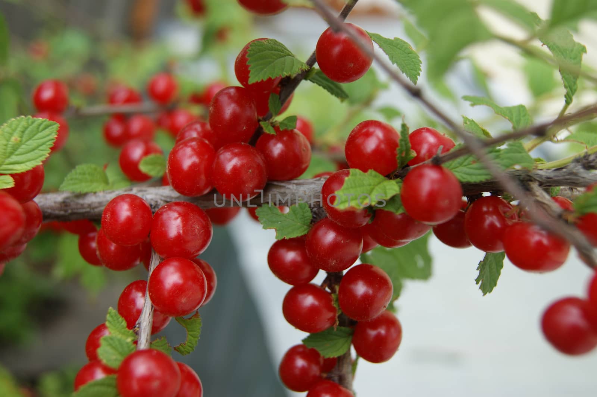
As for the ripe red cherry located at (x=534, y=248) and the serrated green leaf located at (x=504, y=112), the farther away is the serrated green leaf.
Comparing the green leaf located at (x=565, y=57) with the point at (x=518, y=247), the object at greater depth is the green leaf located at (x=565, y=57).
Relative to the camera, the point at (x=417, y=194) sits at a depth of 10 cm.
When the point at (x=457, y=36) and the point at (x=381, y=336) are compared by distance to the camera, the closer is the point at (x=457, y=36).
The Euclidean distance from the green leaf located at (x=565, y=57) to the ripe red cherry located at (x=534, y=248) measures 5 cm.
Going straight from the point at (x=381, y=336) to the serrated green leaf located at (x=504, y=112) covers 6 cm.
